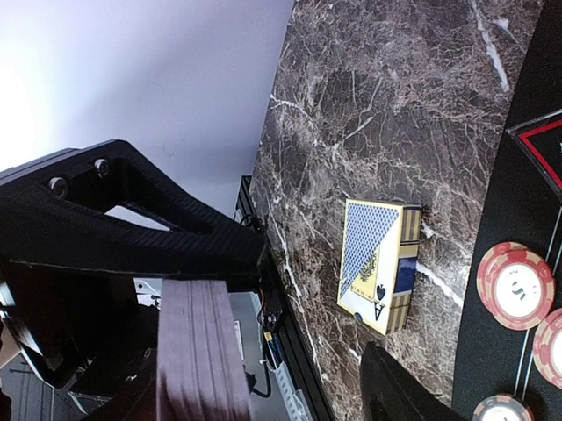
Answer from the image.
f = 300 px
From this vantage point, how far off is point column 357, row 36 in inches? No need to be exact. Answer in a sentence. The z-distance from the camera to point column 357, row 36 is 10 inches.
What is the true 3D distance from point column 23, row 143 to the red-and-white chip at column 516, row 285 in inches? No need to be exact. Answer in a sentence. The estimated distance from the red-and-white chip at column 516, row 285 to point column 23, row 143 is 26 inches.
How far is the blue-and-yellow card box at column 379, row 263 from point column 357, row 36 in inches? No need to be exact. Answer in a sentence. As the crow flies, the blue-and-yellow card box at column 379, row 263 to point column 357, row 36 is 8 inches.
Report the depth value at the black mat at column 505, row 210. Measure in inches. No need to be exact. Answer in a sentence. The depth of the black mat at column 505, row 210 is 5 inches.
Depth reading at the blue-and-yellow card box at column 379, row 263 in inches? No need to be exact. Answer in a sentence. Looking through the camera, the blue-and-yellow card box at column 379, row 263 is about 8 inches away.
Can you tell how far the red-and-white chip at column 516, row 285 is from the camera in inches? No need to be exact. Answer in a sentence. Along the camera's viewing axis, the red-and-white chip at column 516, row 285 is 4 inches out.
